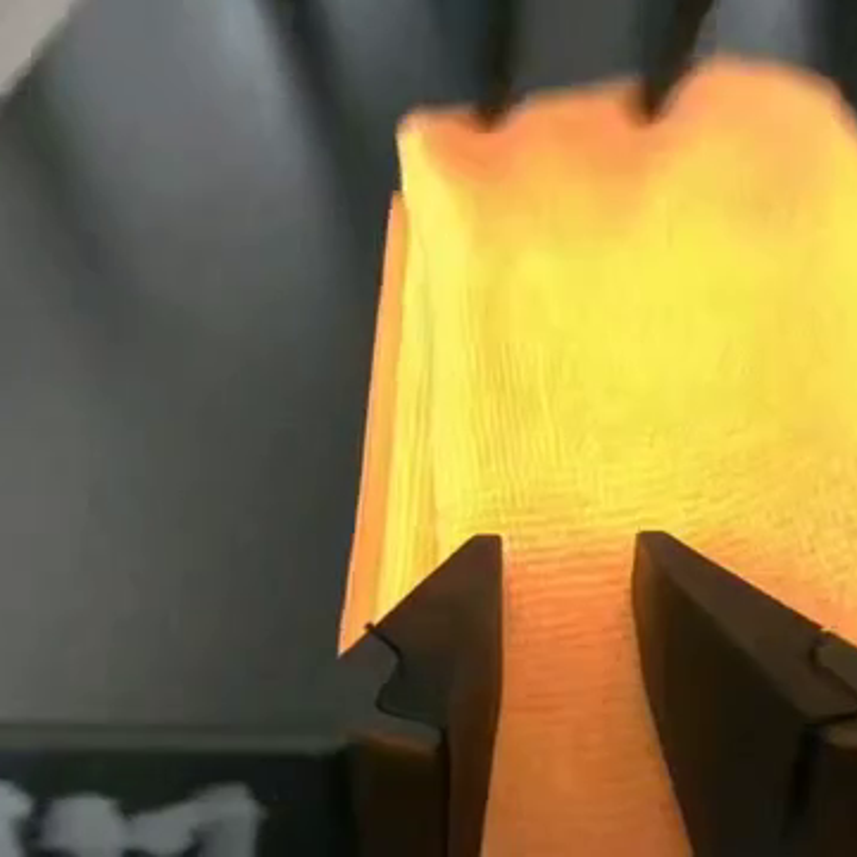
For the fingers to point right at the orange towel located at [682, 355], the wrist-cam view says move up.
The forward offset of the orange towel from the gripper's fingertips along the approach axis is 5.3 cm.
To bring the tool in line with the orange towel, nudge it right.
